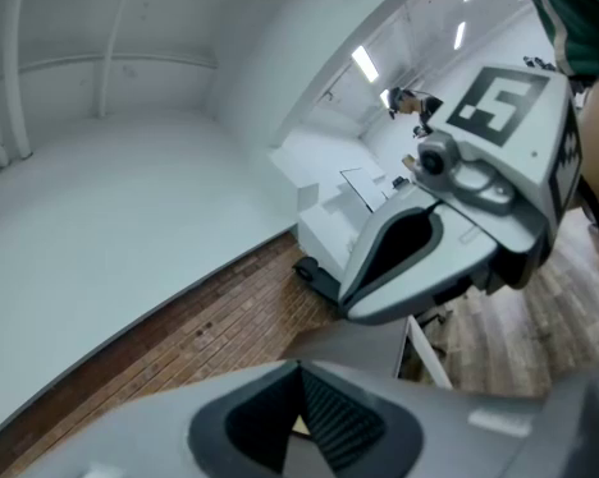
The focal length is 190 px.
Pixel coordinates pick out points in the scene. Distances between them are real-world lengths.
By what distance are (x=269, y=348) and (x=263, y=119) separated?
181.0 cm

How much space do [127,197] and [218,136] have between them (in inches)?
44.26

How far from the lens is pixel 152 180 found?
1.05m

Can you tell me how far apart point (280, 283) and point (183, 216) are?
80.5 centimetres

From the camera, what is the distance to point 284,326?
3.978ft

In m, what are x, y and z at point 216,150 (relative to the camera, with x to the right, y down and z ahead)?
(-0.714, -0.804, 1.583)

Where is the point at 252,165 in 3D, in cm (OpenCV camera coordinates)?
(-41.4, -67.4, 169.9)

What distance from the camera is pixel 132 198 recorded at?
0.91 metres

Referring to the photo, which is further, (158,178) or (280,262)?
(280,262)

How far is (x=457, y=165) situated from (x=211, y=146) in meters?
1.88

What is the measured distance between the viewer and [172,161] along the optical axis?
1.23 m

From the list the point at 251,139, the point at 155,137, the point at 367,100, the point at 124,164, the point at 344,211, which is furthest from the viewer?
the point at 367,100

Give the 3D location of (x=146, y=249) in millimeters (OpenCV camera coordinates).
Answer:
(-783, 34, 832)

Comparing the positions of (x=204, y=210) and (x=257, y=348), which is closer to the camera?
(x=257, y=348)

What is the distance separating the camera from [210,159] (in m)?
1.48

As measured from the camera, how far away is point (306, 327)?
1.31 metres

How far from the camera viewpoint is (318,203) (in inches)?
76.75

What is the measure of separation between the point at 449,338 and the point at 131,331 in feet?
6.56

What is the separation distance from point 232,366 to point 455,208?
1.15m

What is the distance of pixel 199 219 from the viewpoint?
112.3 cm

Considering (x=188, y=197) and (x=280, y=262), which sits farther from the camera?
(x=280, y=262)

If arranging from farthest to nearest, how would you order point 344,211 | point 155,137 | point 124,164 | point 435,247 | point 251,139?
point 344,211, point 251,139, point 155,137, point 124,164, point 435,247

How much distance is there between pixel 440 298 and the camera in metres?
0.10
